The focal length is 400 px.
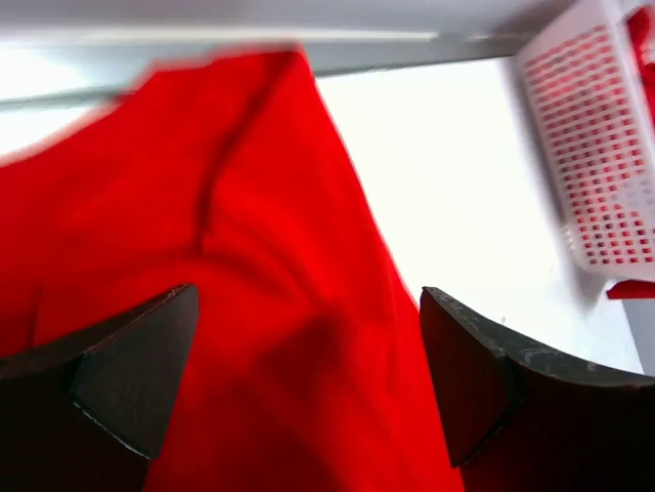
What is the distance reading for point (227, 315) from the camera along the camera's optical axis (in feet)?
0.592

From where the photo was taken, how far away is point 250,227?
7.38 inches

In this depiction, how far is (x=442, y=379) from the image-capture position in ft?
0.394

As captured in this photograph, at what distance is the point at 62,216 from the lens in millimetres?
143

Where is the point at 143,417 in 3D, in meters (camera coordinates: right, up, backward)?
(-0.048, -0.045, -0.108)

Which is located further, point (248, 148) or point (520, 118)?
point (520, 118)

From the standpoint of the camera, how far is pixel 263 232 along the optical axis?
191 millimetres

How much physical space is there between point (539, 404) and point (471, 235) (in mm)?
267

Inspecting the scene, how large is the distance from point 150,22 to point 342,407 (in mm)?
201

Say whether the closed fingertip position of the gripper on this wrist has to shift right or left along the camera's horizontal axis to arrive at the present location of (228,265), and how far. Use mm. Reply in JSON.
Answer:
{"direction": "left", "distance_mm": 36}

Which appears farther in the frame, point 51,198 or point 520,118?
point 520,118

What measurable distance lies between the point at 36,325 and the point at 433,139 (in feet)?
0.892

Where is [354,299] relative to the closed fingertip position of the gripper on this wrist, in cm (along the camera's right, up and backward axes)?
(2.4, -1.0, -6.6)

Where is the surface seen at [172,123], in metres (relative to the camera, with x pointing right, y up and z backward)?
(-0.066, 0.056, -0.178)

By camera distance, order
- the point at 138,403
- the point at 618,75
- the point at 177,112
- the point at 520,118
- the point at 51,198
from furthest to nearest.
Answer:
the point at 520,118 → the point at 618,75 → the point at 177,112 → the point at 51,198 → the point at 138,403

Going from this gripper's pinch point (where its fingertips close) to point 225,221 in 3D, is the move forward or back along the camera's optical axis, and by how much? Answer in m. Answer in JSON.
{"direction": "forward", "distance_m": 0.032}

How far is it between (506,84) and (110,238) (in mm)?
434

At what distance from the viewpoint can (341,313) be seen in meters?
0.209

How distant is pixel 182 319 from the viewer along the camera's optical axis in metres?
0.137

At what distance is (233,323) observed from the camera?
0.595 feet

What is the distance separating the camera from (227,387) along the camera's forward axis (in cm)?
17.5

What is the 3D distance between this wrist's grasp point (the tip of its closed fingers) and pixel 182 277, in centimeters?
5.8

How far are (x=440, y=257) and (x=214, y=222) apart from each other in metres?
0.166

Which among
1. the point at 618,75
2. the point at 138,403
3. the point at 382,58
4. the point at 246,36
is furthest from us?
the point at 618,75

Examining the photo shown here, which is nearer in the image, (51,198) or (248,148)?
(51,198)

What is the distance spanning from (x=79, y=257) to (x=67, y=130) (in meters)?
0.048

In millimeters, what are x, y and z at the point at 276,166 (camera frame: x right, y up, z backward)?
(-22, 42, -202)
